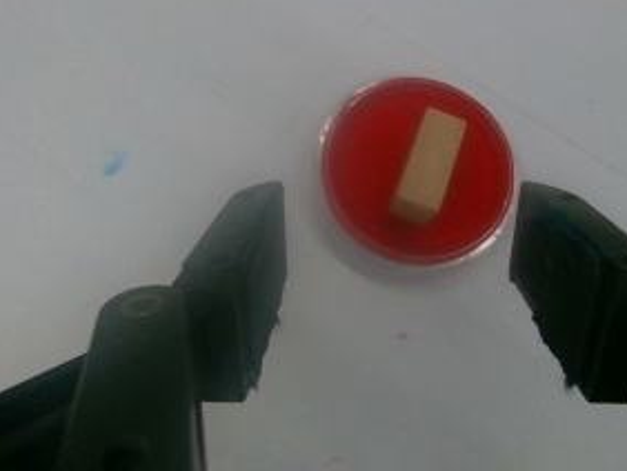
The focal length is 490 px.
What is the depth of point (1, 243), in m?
0.177
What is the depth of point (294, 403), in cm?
17.4
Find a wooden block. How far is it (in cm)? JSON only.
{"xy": [428, 163], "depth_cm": 16.3}
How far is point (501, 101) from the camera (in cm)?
21.6
